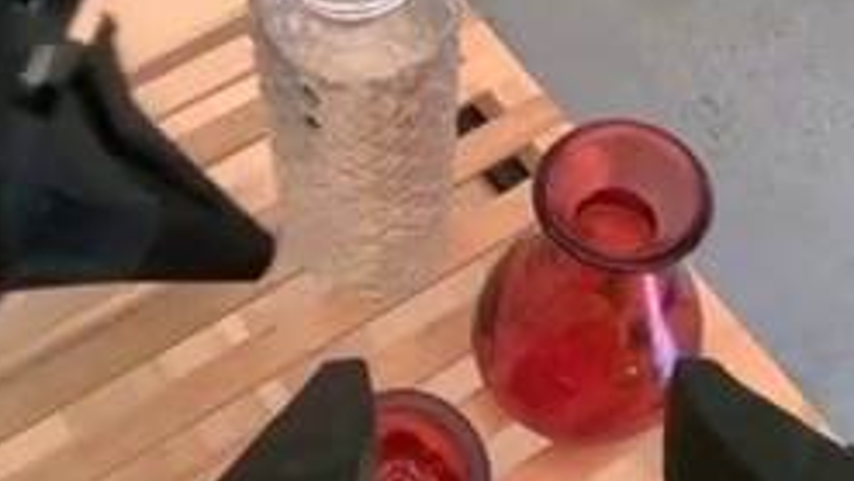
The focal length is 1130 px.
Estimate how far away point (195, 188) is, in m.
0.306
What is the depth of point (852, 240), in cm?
152.5
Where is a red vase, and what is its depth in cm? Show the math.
Position in the image: (589, 306)
Endpoints: (517, 245), (700, 327)
Apparent size = √((700 − 517)² + (327 − 245)²) = 201 px
Actual size ≈ 5.5 cm
Distance from the camera = focal length × actual size ÷ apparent size = 1130 × 5.5 ÷ 201 = 30.9 cm
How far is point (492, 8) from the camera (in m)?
1.707
